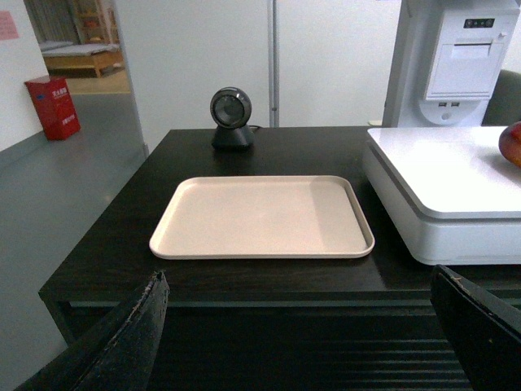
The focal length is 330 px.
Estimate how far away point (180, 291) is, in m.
0.39
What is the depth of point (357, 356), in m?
0.42
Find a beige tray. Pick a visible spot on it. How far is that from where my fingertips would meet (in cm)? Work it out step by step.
Where the fingertips would meet: at (296, 277), depth ≈ 10.0 cm
Beige tray: at (220, 216), depth ≈ 51.6 cm
Forward = object depth - fingertip depth = 51.6 - 10.0 = 41.6 cm
Right of the fingertips ≈ -8.4 cm
Down from the fingertips ≈ -0.2 cm
Straight-line distance = √(forward² + right² + down²) = √(41.6² + (-8.4)² + (-0.2)²) = 42.4 cm
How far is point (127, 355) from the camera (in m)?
0.08
